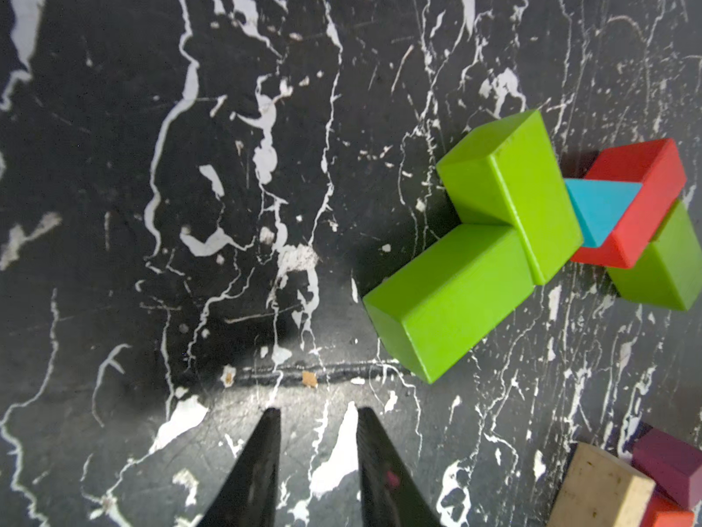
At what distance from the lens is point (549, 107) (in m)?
0.161

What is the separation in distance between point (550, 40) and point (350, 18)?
0.110 metres

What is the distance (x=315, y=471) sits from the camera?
0.130 metres

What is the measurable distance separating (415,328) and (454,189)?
64 millimetres

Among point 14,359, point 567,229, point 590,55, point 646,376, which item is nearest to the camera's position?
point 14,359

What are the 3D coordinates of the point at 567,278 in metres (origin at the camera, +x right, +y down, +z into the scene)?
(0.125, 0.008, 0.186)

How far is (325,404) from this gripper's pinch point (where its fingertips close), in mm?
33

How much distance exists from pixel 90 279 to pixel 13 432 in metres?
0.050

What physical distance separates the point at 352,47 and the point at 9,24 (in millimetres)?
103

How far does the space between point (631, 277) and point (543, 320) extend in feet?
0.185

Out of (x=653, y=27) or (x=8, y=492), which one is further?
(x=653, y=27)

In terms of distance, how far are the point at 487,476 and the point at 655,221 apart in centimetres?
15.2

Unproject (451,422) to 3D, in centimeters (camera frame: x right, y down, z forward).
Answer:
(5.1, 7.8, 16.2)

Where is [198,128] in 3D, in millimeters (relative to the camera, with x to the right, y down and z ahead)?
(-51, -42, 92)

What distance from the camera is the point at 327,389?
12.7 cm

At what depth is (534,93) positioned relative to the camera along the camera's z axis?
15.5cm

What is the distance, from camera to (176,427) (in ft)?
0.335

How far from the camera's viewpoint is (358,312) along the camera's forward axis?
0.129m

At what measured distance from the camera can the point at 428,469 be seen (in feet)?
0.524

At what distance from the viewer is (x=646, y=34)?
0.187 meters

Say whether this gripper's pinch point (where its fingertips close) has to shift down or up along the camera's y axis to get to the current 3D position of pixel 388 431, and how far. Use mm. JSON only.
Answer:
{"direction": "down", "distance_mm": 26}

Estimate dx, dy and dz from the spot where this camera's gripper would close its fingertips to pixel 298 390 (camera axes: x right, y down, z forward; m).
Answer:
(-0.012, 0.000, 0.026)

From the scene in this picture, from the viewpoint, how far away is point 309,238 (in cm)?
11.5

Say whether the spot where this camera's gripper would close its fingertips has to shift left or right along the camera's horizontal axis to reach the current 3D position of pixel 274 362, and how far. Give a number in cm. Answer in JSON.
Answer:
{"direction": "left", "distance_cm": 2.0}

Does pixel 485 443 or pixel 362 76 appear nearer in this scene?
pixel 362 76

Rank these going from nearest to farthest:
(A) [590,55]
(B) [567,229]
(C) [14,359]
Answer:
(C) [14,359], (B) [567,229], (A) [590,55]

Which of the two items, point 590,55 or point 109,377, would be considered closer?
point 109,377
